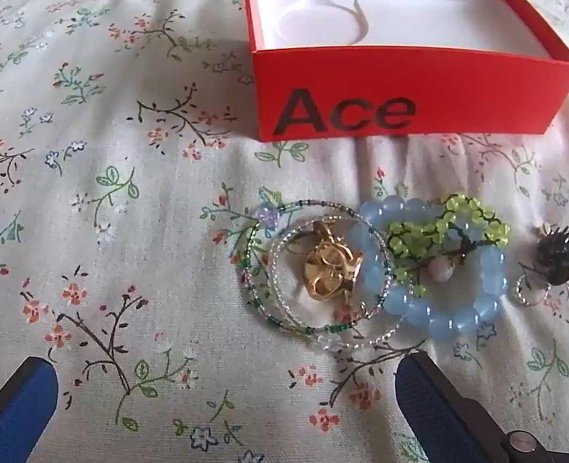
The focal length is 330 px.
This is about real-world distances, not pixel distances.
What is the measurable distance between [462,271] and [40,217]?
19.6cm

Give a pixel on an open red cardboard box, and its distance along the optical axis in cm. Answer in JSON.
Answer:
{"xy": [411, 100], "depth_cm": 17.8}

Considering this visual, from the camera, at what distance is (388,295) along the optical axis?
158mm

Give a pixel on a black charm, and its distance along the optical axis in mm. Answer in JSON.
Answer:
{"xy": [556, 251], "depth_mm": 154}

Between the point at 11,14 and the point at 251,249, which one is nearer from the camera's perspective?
the point at 251,249

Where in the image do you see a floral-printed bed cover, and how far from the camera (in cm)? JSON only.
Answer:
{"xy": [66, 197], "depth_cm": 16.9}

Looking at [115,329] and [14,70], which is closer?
[115,329]

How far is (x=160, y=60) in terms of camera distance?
8.57 inches

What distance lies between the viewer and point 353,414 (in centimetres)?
13.2

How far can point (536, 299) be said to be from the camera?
0.501ft

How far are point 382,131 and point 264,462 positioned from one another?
16.1 centimetres

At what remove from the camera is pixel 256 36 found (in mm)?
159

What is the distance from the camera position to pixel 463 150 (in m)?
0.194

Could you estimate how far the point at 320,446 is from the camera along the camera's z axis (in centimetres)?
12.5

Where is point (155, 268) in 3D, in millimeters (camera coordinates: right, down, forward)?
(-54, 16, 160)

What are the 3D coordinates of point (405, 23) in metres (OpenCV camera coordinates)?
(0.072, -0.116, 0.196)

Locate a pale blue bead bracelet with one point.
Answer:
(438, 305)

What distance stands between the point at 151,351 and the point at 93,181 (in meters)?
0.088

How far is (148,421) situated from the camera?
126mm

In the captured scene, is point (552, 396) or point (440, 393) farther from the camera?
point (552, 396)

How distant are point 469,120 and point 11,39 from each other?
33.4 centimetres
